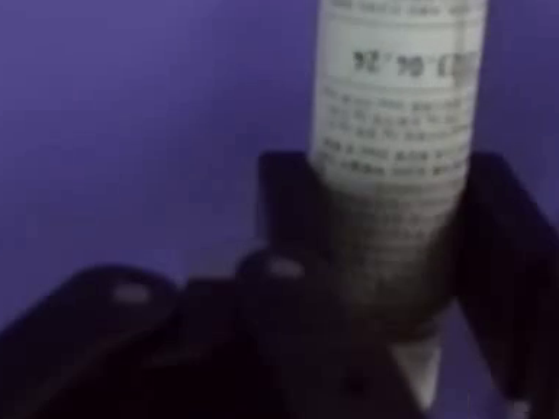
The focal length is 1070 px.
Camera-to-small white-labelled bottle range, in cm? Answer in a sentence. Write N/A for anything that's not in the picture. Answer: Seen from the camera, the small white-labelled bottle lies at a depth of 14.8 cm.
